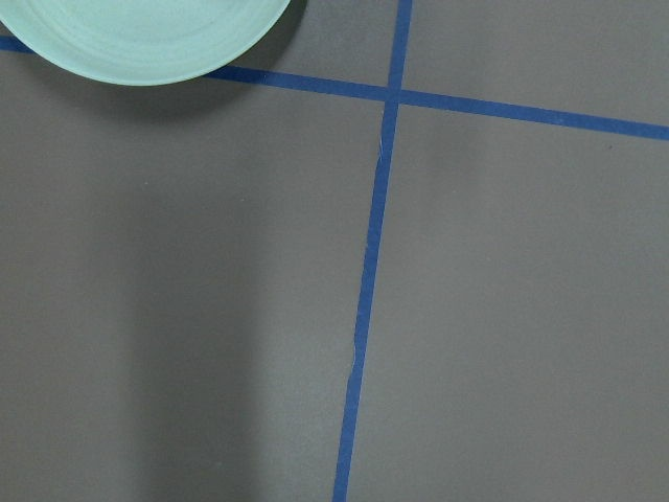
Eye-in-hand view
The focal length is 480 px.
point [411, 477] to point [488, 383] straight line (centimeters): 9.5
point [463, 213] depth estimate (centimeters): 36.6
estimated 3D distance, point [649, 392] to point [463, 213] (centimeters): 20.8
